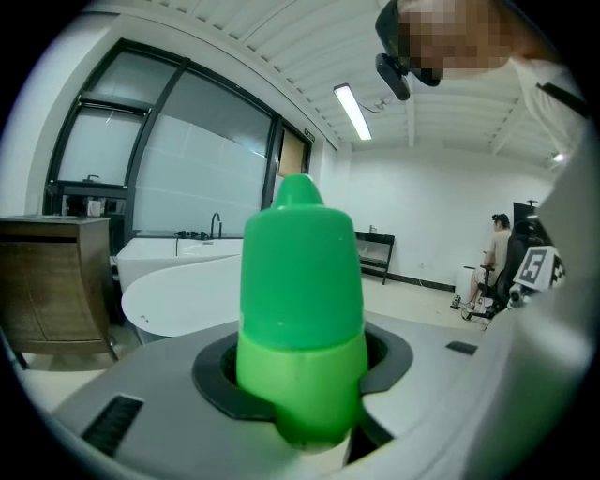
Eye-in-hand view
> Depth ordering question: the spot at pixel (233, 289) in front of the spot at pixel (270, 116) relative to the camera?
yes
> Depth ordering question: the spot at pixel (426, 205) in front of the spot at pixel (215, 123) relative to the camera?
no
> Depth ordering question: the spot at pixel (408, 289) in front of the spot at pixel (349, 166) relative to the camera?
yes
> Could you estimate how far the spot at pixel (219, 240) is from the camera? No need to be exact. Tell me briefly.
Estimated at 5 feet.
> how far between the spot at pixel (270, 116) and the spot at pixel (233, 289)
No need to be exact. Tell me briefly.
Approximately 8 feet.
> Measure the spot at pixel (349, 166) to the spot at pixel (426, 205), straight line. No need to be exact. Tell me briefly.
Approximately 6 feet.
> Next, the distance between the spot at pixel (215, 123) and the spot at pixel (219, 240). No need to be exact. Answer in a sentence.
That's roughly 4 feet.
